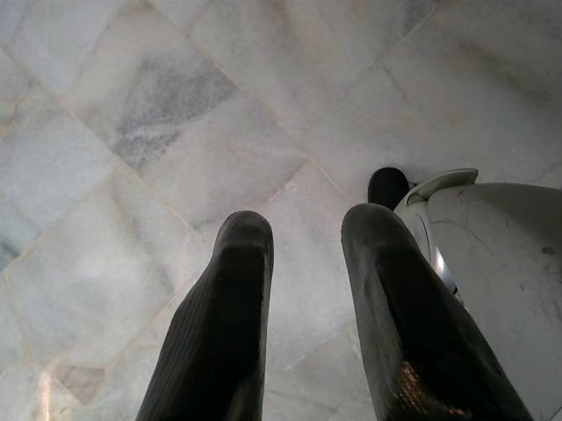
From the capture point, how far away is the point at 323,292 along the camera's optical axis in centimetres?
64.7

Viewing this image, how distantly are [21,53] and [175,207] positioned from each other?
0.408 meters

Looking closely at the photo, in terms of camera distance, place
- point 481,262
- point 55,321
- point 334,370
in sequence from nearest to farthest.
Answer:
point 481,262
point 334,370
point 55,321

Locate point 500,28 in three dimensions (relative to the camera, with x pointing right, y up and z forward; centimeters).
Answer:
(34.2, 28.7, 56.2)

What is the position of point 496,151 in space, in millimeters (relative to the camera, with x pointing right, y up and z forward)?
(347, 96, 582)

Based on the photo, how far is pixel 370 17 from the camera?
1.912 ft

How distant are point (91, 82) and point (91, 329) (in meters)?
0.483

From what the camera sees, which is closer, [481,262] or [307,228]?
[481,262]

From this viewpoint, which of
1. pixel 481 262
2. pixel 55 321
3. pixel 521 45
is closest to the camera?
pixel 481 262

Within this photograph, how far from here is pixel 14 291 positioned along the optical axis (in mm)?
734

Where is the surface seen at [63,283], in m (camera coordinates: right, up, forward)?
(-0.443, -0.148, 0.716)

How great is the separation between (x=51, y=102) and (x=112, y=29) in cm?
18.1

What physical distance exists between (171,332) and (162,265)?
2.154 ft

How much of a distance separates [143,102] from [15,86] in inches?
10.22

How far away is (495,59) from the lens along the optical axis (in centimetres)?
56.7

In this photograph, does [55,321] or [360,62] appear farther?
[55,321]

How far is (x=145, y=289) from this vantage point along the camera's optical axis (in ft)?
2.275

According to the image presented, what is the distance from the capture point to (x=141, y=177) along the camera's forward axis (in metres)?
0.665

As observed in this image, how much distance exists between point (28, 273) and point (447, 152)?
832mm

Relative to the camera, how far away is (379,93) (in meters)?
0.594

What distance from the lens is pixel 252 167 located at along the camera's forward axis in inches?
25.04

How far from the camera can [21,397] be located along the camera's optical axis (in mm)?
764
